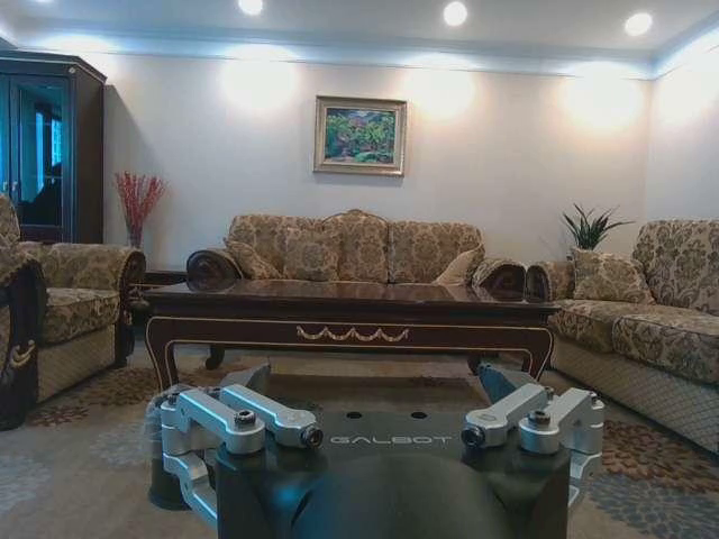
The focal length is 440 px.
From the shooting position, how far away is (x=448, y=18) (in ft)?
11.123

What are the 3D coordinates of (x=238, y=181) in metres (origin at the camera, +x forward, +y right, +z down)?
(3.800, -0.996, -0.792)

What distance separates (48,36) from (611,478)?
4868 millimetres

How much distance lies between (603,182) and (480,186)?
44.51 inches

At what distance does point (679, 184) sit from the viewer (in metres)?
3.558

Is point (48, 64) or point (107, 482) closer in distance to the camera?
point (107, 482)

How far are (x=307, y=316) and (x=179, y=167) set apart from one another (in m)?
2.610

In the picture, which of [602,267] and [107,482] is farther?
[602,267]

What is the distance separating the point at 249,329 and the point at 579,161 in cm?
344.8

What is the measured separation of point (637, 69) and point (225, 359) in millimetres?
4229

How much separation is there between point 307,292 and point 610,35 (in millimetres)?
3478

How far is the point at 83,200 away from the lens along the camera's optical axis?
3477 mm

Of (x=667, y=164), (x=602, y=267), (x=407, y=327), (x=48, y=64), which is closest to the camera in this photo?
(x=407, y=327)

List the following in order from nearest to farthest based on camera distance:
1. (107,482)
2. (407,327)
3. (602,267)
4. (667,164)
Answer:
(107,482) < (407,327) < (602,267) < (667,164)

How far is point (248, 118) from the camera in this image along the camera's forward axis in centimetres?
377.5

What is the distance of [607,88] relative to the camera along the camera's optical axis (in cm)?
387.3

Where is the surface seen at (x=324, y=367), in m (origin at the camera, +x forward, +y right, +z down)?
(2.601, -0.176, 0.561)

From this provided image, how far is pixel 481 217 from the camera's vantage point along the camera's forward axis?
389.4 cm

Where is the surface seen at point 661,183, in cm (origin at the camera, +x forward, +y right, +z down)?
(375.2, 264.7, -77.1)

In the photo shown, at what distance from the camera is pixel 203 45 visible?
3.719 m

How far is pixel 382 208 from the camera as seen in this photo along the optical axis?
386.4cm

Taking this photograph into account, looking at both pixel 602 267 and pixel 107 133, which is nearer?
pixel 602 267

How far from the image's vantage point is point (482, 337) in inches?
71.77
